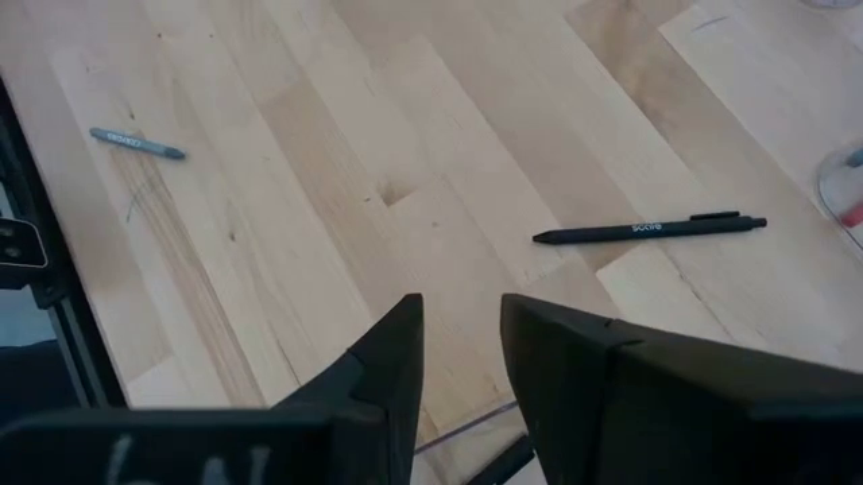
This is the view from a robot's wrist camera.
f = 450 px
Query: Which direction and how far sideways to align the fingertips with the black pen near (718, 222)? Report lengths in inches.
Result: right by 6.8
Query: Distance from the jaw tips to the black pen near (718, 222) along the approach axis? Report lengths in inches. Digits only.
Result: 6.8
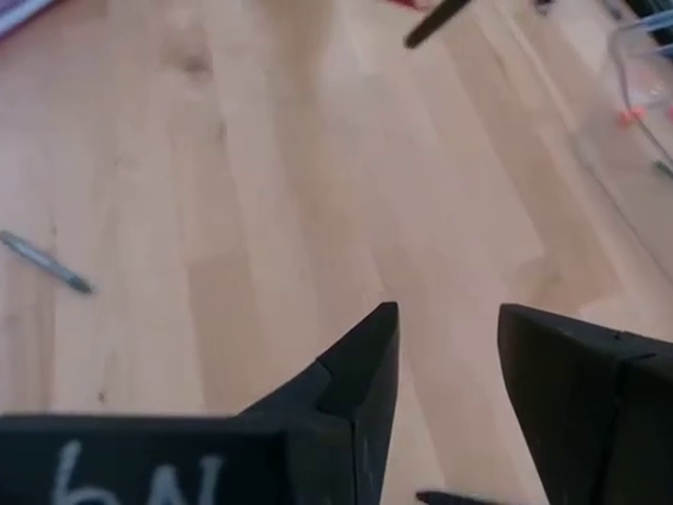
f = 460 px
Query: Which direction and how far sideways to align the fingertips with the black pen near (11, 240)? Report lengths in inches.
Result: left by 12.2
Query: Distance from the jaw tips to the black pen near (11, 240) along the approach axis? Report lengths in inches. Digits only.
Result: 9.1
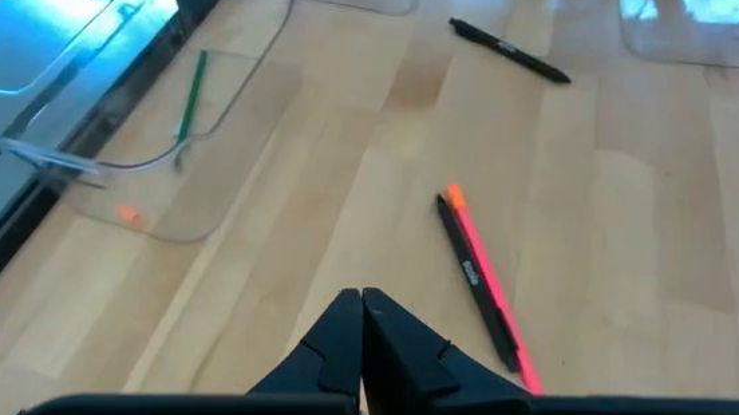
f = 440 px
Query: Which direction and how far sideways to align the fingertips with the black pen near (477, 36)? Report lengths in inches.
Result: right by 6.0
Query: Distance from the jaw tips to the black pen near (477, 36) along the approach axis? Report lengths in inches. Digits only.
Result: 15.9
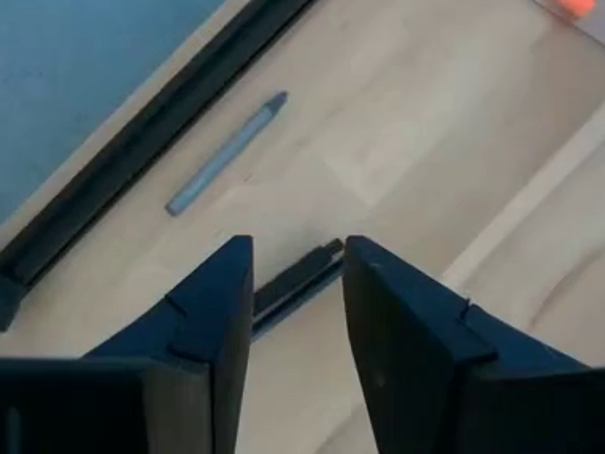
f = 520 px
Query: Which direction and how far sideways to align the fingertips with the grey pen? Report lengths in inches.
Result: left by 0.7
Query: Distance from the jaw tips to the grey pen along the approach axis? Report lengths in inches. Digits only.
Result: 6.5
